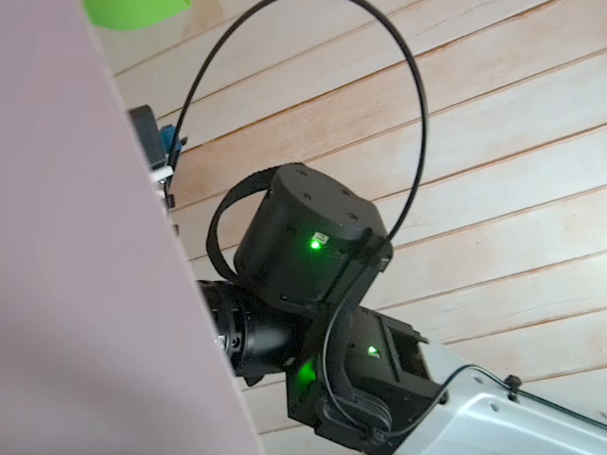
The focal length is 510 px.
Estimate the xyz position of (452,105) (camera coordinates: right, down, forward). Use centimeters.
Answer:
(16.3, -13.1, 67.9)

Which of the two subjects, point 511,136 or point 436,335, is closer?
point 511,136

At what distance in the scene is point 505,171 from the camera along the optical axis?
705 millimetres

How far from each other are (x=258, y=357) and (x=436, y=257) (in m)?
0.481

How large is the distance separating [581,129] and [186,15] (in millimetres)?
473

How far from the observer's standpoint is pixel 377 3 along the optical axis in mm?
640

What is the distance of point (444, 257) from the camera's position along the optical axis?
28.83 inches

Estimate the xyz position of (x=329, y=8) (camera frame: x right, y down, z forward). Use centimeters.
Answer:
(2.1, -23.6, 63.8)

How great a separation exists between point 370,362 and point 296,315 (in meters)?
0.052

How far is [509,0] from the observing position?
0.650 meters

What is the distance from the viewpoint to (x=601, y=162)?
2.313 ft

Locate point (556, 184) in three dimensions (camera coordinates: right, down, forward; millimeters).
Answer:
(283, -44, 711)

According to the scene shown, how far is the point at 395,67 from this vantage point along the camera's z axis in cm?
66.2

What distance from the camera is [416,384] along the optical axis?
31.7cm

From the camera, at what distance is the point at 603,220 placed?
72.5 cm

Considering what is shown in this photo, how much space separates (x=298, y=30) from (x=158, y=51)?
6.82 inches

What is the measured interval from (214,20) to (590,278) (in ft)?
1.808

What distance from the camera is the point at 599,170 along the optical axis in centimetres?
70.8

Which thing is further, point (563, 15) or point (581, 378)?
point (581, 378)

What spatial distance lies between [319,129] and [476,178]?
0.197 m

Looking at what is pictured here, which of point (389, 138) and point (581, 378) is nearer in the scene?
point (389, 138)
